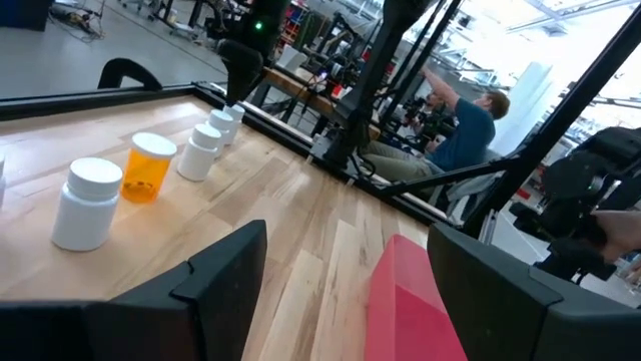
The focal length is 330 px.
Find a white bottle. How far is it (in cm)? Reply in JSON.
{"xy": [92, 186], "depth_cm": 24.5}
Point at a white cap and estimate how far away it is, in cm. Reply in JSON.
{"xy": [152, 144], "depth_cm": 33.9}
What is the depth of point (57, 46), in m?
2.73
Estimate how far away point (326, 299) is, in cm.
36.9
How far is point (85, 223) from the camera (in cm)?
25.6
